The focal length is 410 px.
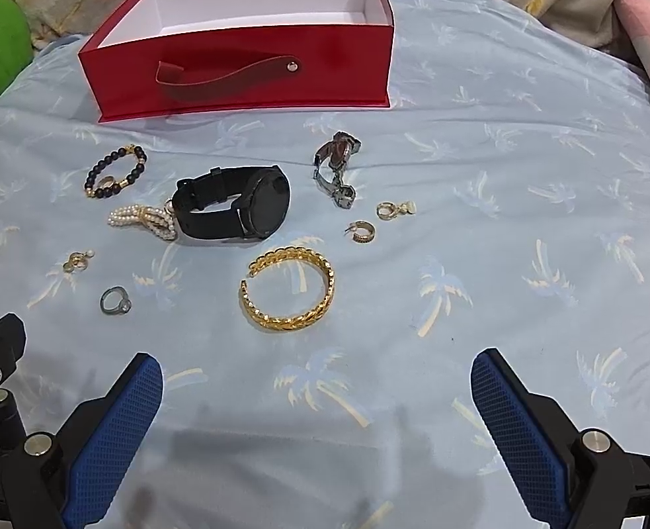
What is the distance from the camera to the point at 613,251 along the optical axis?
272 millimetres

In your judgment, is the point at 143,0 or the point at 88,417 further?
the point at 143,0

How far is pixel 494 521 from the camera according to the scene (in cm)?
16.0

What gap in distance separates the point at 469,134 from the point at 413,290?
0.669 ft

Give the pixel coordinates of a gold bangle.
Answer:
[286,287]

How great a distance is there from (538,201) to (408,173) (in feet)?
0.375

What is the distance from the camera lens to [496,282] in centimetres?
25.5

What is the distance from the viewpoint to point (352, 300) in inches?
9.68

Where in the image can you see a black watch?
(236, 202)

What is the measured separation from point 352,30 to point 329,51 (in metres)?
0.032

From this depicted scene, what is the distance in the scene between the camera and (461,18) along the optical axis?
526 millimetres

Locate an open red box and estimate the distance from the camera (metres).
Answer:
(243, 73), 0.345 metres

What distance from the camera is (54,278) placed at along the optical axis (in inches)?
9.93

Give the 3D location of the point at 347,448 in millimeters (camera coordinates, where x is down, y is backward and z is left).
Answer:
(91, -189, -11)

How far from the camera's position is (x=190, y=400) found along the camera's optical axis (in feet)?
0.666

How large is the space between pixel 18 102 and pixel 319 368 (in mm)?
586

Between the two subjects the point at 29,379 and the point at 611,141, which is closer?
the point at 29,379

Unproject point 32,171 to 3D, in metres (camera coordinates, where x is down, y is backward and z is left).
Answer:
(-0.093, -0.338, 0.303)

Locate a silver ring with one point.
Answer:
(114, 299)

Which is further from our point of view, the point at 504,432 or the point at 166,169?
the point at 166,169

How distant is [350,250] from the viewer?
10.69 inches
